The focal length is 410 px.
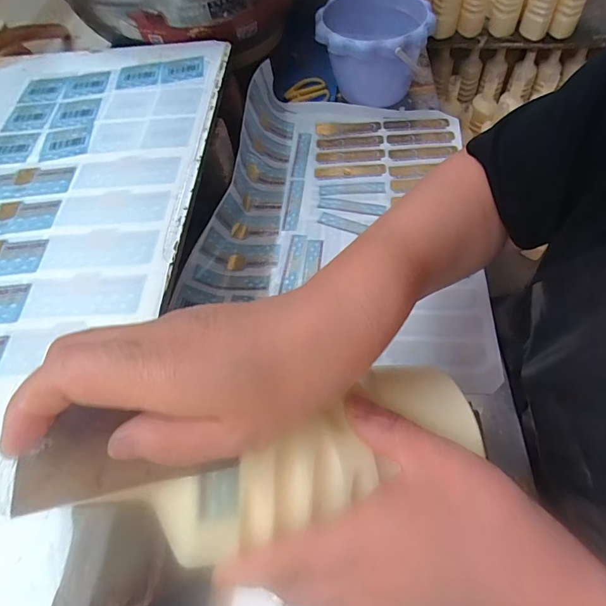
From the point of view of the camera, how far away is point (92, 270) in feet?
1.12

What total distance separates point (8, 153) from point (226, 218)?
0.21 m

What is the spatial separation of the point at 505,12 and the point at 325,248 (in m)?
1.17

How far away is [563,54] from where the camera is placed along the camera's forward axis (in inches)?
43.15

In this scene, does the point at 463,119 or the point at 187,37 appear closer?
the point at 187,37

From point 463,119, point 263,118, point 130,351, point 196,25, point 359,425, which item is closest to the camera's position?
point 130,351

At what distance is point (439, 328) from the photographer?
0.41 metres

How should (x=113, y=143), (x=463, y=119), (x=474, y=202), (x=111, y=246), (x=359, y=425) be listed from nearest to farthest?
(x=359, y=425) → (x=474, y=202) → (x=111, y=246) → (x=113, y=143) → (x=463, y=119)

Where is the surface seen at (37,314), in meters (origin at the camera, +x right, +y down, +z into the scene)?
(-0.192, 0.006, 0.329)

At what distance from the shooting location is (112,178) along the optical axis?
38.4 centimetres

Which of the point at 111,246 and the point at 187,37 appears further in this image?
the point at 187,37

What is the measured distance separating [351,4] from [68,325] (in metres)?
0.54

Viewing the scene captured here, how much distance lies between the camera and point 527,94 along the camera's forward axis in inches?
45.77

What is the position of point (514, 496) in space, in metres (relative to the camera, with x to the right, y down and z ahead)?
(0.103, 0.092, 0.198)

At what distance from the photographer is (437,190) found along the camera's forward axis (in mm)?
281

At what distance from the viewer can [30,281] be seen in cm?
34.5

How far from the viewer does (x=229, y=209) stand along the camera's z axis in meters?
0.47

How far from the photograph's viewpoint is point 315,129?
1.848 feet

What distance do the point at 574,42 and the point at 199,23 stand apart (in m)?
1.20

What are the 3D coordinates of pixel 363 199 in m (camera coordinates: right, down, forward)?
(0.076, -0.129, 0.497)

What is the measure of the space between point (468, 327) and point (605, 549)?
0.21 m

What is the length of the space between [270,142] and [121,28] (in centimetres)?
20.5
